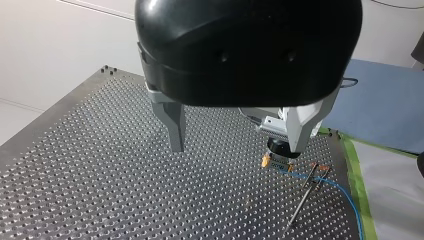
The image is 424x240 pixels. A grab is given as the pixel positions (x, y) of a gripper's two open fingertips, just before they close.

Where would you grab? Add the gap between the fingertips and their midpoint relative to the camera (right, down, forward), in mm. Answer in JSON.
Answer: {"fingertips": [[296, 198], [309, 206]], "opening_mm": 28, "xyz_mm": [177, 148, 615]}

